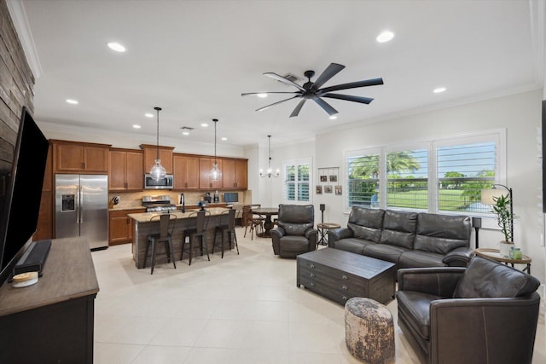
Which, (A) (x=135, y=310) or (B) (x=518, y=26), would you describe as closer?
(B) (x=518, y=26)

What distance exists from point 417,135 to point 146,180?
21.7 ft

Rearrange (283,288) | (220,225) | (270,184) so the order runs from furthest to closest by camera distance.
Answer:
(270,184)
(220,225)
(283,288)

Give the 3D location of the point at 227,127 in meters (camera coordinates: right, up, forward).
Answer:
(-1.15, 1.37, 5.87)

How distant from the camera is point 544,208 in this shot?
1901 millimetres

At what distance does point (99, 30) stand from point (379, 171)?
16.5 feet

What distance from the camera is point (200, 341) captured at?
2326 mm

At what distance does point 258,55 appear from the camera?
102 inches

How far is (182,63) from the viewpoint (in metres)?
2.76

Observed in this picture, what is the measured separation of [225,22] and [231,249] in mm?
4591

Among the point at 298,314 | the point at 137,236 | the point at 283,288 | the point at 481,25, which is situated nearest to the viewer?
the point at 481,25

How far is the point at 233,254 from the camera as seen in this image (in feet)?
17.0

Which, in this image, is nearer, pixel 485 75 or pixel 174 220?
pixel 485 75

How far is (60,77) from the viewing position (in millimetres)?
3084

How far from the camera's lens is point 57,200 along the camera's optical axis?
16.4ft

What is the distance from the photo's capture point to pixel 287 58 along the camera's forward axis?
2639 mm

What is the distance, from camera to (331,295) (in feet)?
10.1

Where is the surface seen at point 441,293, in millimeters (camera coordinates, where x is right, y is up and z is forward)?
(1716, -1138, 2375)

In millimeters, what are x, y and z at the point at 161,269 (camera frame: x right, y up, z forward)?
(-2016, -1591, 4223)

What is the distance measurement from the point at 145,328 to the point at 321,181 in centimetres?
481

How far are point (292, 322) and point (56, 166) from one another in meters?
5.79

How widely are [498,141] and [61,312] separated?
549 centimetres

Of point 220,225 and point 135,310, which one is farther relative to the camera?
point 220,225
